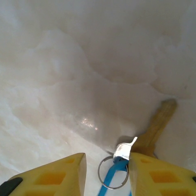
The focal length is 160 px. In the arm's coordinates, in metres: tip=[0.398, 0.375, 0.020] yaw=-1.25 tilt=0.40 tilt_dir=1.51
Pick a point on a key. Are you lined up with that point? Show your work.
Key: pixel (112, 181)
Going straight down, the gripper lands at: (112, 152)
Gap right in the image ~ 0.001 m
Gap up in the image ~ -0.023 m
Image right, in the arm's axes = (cos(yaw), sin(yaw)) = (cos(-1.25), sin(-1.25)) = (0.315, -0.949)
Image up, in the arm's axes = (-sin(yaw), cos(yaw)) = (0.949, 0.315)
Move = gap right * image right + gap up * image up = 0.001 * (0.315, -0.949) + (-0.023) * (0.949, 0.315) = (-0.022, -0.008) m
Goal = tip + move = (0.398, 0.375) + (-0.022, -0.008) = (0.376, 0.367) m
Distance to move = sqrt((-0.022)**2 + (-0.008)**2) = 0.023 m
Lined up (within 0.02 m)? 0.023 >= 0.02, so no
